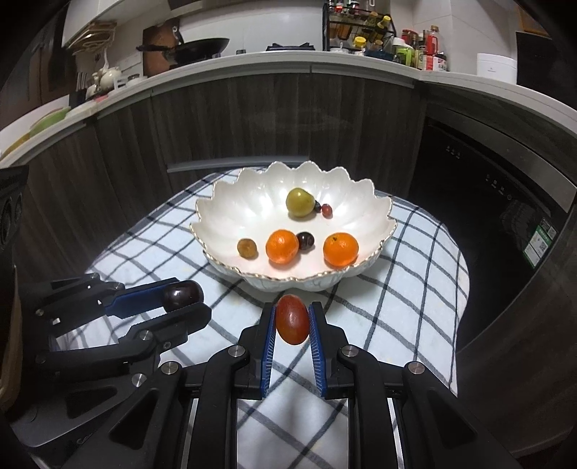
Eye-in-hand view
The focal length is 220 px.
Q1. Let me check the distance from the spot at 473,302 to the spot at 224,384. [cm] No need to be exact.
A1. 58

Q2. what is distance between the spot at 231,194 and the spot at 276,127
[cm] No need to be exact.
A2. 45

Q3. Give me the depth of the spot at 224,384. [cm] No need to be exact.
A3. 6

Q4. In terms of distance from the camera, by what margin does the spot at 276,127 exceed the spot at 303,206 in cm? No need to be exact.
A4. 33

Q5. Depth of the spot at 231,194 from the viewer in cm? No need to be exact.
A5. 36

Q6. For this image, is the camera closer to the spot at 473,302 or not, when compared with the spot at 371,176?
A6. Yes.

